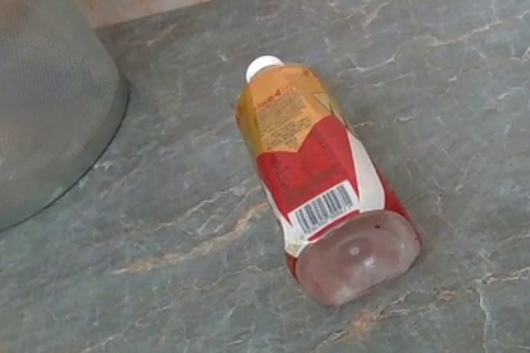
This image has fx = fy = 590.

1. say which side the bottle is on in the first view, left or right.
right
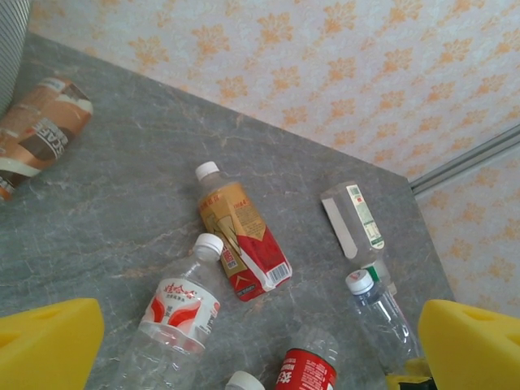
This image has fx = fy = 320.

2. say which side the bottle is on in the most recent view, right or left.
left
